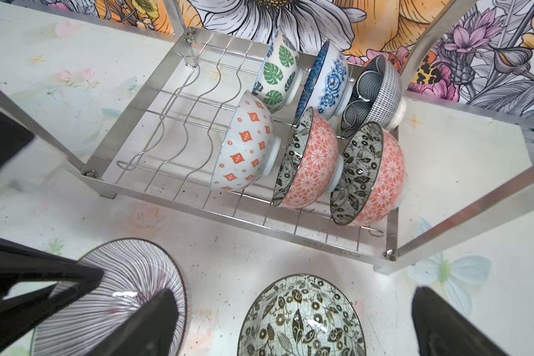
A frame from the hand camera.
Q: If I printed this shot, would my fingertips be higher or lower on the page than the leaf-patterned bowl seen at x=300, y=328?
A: Higher.
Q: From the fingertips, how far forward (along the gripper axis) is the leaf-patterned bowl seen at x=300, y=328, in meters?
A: Around 0.096 m.
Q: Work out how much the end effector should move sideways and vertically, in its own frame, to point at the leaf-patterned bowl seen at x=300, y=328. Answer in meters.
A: 0.008 m to the right and 0.177 m down.
